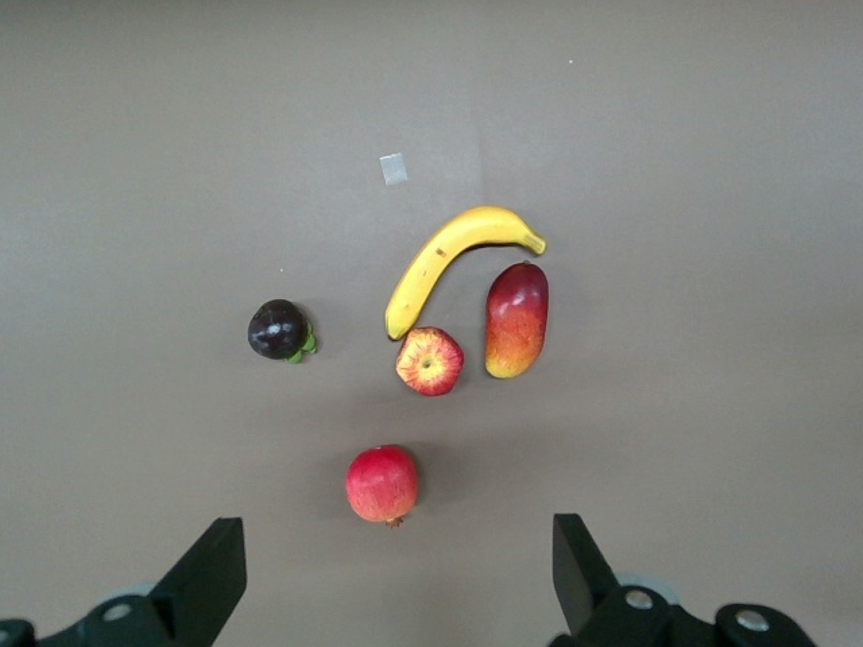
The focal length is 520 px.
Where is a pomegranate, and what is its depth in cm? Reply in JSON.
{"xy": [382, 479], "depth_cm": 53.7}
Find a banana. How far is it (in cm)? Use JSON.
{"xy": [483, 225], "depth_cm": 52.7}
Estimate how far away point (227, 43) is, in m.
0.536
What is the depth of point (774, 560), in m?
0.608
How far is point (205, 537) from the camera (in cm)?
13.6
